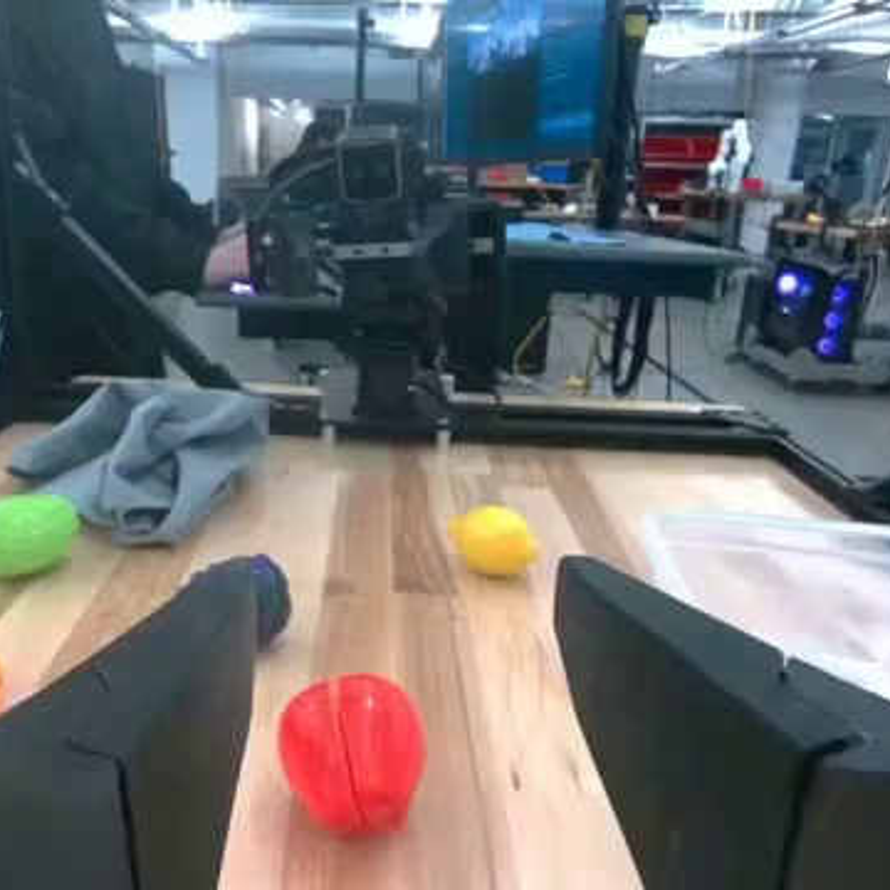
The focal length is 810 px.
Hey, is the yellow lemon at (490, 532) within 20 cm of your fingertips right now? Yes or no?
no
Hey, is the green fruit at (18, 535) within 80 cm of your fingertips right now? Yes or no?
yes
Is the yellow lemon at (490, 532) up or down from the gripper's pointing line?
down
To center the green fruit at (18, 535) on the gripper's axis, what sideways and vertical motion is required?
left 19.7 cm, down 15.9 cm
